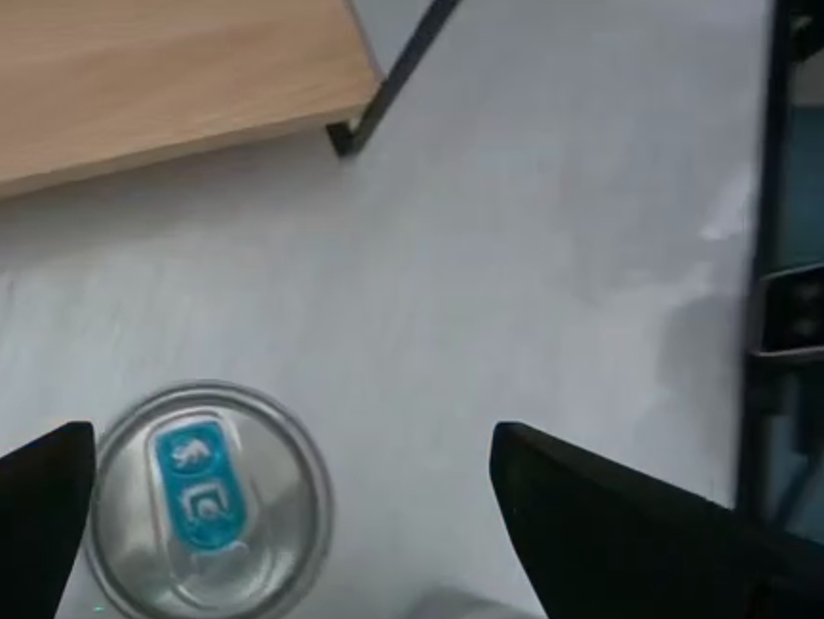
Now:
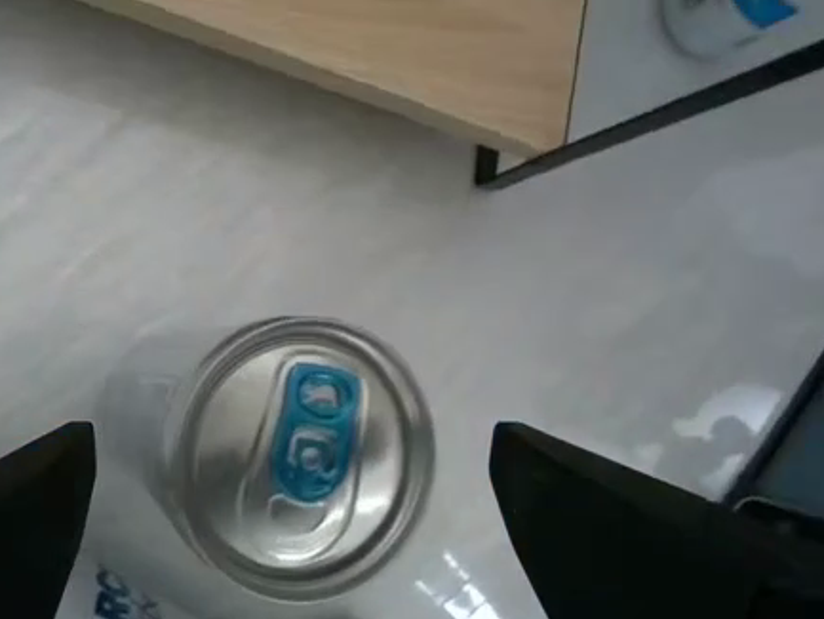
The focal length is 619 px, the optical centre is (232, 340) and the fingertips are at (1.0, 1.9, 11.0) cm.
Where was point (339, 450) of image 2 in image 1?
[229, 487]
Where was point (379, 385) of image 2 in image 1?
[240, 414]
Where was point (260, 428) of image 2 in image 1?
[153, 512]
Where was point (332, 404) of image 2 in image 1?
[204, 454]
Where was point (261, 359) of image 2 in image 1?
[127, 451]
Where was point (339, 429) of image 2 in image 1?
[220, 470]
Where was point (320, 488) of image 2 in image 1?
[228, 530]
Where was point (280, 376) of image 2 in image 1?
[149, 456]
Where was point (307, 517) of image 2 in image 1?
[231, 557]
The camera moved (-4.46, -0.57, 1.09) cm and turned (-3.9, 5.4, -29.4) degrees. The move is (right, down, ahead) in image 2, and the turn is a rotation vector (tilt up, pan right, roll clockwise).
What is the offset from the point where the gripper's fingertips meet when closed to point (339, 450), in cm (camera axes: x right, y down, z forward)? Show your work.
In image 1: (229, 487)
Lens distortion: small
Without the rotation = (229, 487) rotated by (3.9, -5.4, 29.4) degrees = (112, 411)
Parallax in x = 112 - 339 = -227 px
Pixels from centre = 112 - 232 = -120 px
Depth = (focal length · move right - pixels from centre · move ahead) / parallax = (619 · (-4.46) - (-120) · 1.09) / (-227) = (-2760.74 - (-130.8)) / (-227) = -2629.94 / (-227) = 11.6 cm
Right of the camera = (x - centre x) · depth / focal length = (339 - 232) · 11.6 / 619 = 2.0 cm
Down from the camera = (y - centre y) · depth / focal length = (450 - 340) · 11.6 / 619 = 2.1 cm
Offset = (right, down, depth) - fingertips = (2.0, 2.1, 11.6) - (1.0, 1.9, 11.0) = (1.0, 0.2, 0.6) cm
Is that point where the fingertips would close? maybe
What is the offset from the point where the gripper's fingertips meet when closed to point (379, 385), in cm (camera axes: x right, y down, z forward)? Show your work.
In image 1: (240, 414)
Lens distortion: small
Without the rotation = (240, 414) rotated by (3.9, -5.4, 29.4) degrees = (157, 353)
Parallax in x = 157 - 379 = -222 px
Pixels from centre = 157 - 232 = -75 px
Depth = (focal length · move right - pixels from centre · move ahead) / parallax = (619 · (-4.46) - (-75) · 1.09) / (-222) = (-2760.74 - (-81.75)) / (-222) = -2678.99 / (-222) = 12.1 cm
Right of the camera = (x - centre x) · depth / focal length = (379 - 232) · 12.1 / 619 = 2.9 cm
Down from the camera = (y - centre y) · depth / focal length = (385 - 340) · 12.1 / 619 = 0.9 cm
Offset = (right, down, depth) - fingertips = (2.9, 0.9, 12.1) - (1.0, 1.9, 11.0) = (1.9, -1.0, 1.1) cm
Is that point where the fingertips would close? maybe
